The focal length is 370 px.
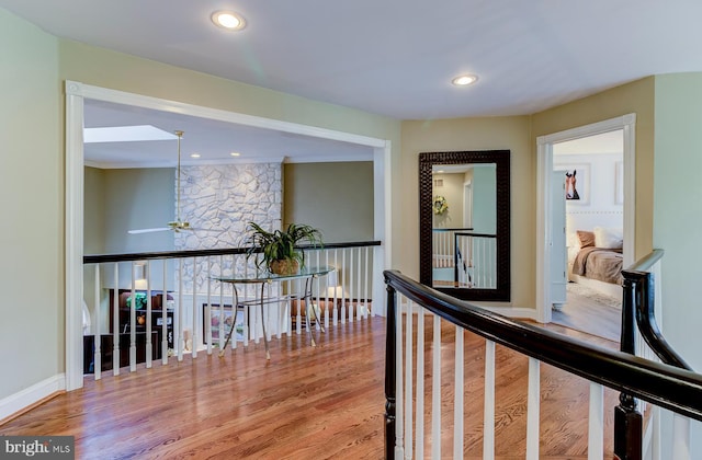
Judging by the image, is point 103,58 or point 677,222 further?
point 677,222

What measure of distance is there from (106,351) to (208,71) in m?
4.55

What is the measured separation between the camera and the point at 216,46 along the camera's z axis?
7.99ft

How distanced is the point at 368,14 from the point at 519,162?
2822 mm

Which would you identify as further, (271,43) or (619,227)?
(619,227)

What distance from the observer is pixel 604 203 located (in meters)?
6.70

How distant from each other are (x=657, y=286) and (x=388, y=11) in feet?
8.47

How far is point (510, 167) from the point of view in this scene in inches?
164

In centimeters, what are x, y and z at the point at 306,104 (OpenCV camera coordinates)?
(-43, -122, 355)

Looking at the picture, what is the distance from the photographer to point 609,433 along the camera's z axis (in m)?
2.00

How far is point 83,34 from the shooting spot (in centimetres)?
228

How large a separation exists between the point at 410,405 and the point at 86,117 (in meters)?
4.35

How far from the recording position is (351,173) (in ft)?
22.0

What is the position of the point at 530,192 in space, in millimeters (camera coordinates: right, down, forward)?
(2022, -427, 4133)

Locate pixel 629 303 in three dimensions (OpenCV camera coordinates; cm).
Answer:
(130, 35, 171)

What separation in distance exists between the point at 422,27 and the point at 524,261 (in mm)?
2955

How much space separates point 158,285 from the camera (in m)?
7.20

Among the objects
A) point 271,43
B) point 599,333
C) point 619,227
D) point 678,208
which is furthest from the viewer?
point 619,227

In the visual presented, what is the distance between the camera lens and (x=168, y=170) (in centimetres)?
717

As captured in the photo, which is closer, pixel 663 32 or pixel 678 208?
pixel 663 32

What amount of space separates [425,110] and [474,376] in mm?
2648

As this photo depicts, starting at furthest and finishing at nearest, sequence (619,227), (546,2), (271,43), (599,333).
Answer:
1. (619,227)
2. (599,333)
3. (271,43)
4. (546,2)

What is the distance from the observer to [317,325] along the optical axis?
3988 millimetres
